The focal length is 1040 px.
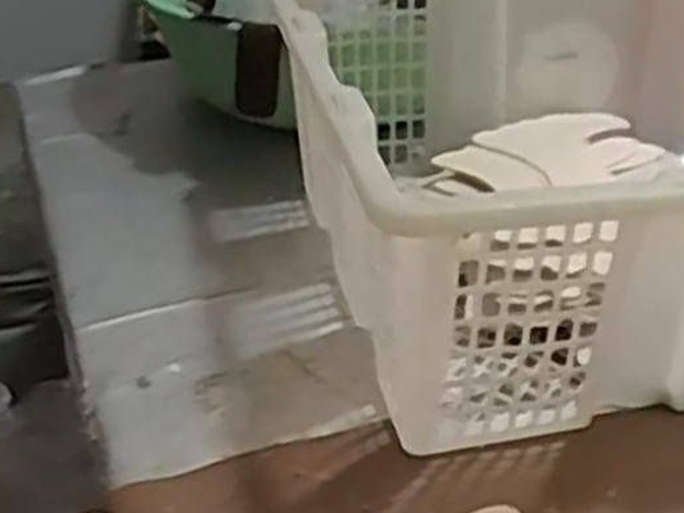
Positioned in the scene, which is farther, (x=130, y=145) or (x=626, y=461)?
(x=130, y=145)

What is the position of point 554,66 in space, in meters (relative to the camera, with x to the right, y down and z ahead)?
(0.164, -0.147, 0.785)

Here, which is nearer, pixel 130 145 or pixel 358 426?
pixel 358 426

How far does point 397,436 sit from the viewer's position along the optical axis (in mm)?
551

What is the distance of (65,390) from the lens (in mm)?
1564

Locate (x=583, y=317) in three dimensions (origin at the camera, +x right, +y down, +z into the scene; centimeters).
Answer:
(12.1, 3.1, 51.1)

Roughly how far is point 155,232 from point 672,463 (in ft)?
1.267

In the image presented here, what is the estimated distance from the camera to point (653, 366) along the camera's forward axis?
1.784 ft

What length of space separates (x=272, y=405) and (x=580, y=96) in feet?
1.245

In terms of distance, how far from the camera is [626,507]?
0.520m

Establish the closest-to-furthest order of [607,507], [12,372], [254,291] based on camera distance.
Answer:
[607,507] < [254,291] < [12,372]

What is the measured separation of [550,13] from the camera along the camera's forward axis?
2.476 ft

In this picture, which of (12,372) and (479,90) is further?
(12,372)

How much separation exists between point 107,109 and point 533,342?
486mm

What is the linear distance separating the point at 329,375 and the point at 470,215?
189mm

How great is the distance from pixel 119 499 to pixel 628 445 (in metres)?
0.266

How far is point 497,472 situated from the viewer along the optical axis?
541 mm

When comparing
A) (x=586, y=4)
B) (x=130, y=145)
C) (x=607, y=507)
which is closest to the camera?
(x=607, y=507)

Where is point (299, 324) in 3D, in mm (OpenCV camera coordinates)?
(-25, 42, 650)

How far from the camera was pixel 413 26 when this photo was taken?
29.51 inches

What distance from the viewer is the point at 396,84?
0.775 m

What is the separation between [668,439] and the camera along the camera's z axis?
558 millimetres

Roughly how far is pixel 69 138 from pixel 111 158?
45 millimetres
